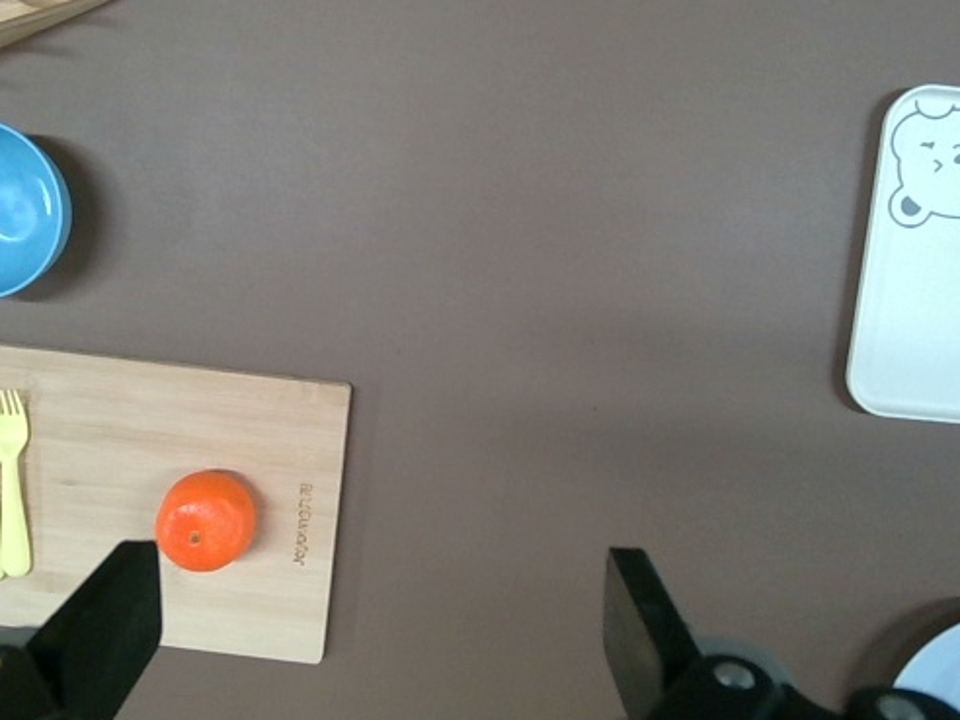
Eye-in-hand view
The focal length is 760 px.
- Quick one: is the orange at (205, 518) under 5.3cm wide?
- No
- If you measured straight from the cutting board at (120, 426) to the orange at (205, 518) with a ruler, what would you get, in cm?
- 11.5cm
